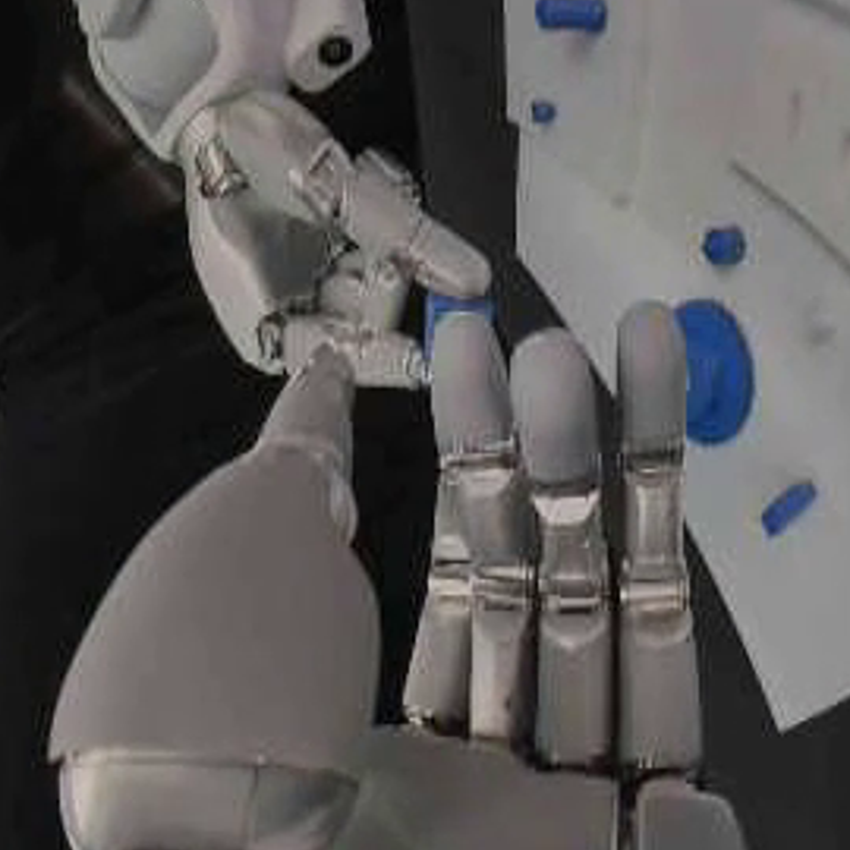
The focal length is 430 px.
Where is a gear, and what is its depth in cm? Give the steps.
Pixel: (706, 369)
Edges: (710, 301), (725, 442)
Span in pixels = √((725 - 710)² + (442 - 301)²) = 142 px
Physical span ≈ 5.7 cm
Distance from the camera = focal length · physical span / span in pixels = 430 · 5.7 / 142 = 17.3 cm
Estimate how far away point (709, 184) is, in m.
0.146
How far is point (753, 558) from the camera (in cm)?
18.0
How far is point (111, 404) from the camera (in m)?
1.103
